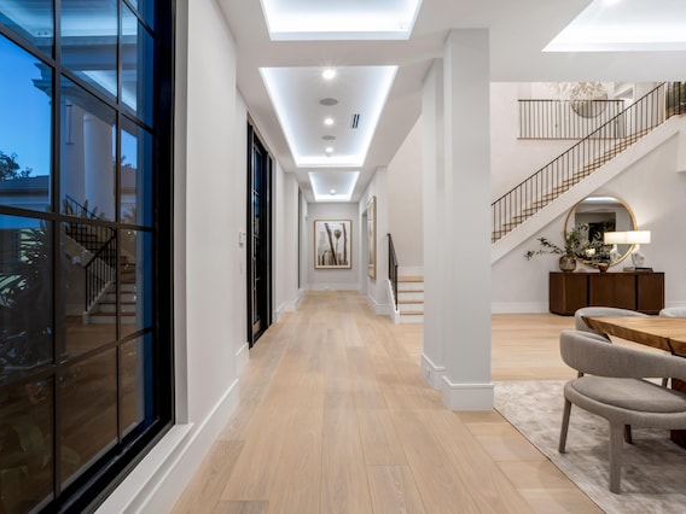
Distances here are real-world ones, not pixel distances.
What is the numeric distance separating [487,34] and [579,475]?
2813 millimetres

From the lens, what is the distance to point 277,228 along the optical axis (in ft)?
21.2

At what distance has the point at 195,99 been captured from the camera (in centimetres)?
209

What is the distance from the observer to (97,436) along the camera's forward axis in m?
1.41

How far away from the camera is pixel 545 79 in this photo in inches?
146

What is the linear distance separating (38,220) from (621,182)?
8.82 meters

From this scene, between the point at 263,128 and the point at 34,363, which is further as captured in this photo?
the point at 263,128

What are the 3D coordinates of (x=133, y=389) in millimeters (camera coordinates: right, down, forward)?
(-914, 576, 1700)

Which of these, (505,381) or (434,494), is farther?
(505,381)

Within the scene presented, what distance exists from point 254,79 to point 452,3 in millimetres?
1828

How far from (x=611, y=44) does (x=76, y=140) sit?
12.5 feet

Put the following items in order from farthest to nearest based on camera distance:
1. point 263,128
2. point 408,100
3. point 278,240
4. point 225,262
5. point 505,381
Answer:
1. point 278,240
2. point 263,128
3. point 408,100
4. point 505,381
5. point 225,262

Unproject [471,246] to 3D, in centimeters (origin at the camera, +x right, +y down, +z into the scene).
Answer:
(92, -7, 284)

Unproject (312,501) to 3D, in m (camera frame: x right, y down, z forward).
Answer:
(-0.14, 1.09, 1.75)

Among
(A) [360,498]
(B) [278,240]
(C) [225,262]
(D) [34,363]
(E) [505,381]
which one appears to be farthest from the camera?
(B) [278,240]

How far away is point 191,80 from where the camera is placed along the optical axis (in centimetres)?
204

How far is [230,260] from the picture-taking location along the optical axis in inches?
110

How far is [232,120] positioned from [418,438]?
8.22 ft

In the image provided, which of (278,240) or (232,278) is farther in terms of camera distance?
(278,240)

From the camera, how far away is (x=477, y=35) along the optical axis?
2.83 m

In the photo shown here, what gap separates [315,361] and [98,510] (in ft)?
9.53

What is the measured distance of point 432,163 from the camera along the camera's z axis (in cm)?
324

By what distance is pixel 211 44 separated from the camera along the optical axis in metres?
2.37
